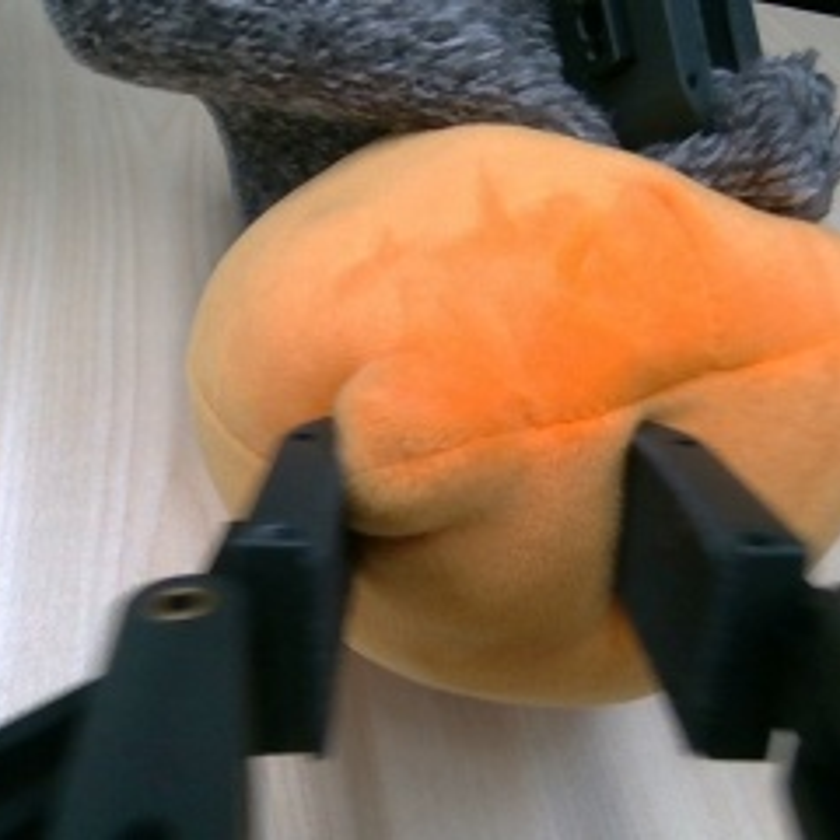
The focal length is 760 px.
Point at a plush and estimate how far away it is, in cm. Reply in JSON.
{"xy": [544, 299], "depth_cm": 9.2}
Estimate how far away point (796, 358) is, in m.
0.095
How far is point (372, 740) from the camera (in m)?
0.160
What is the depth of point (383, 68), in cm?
13.5
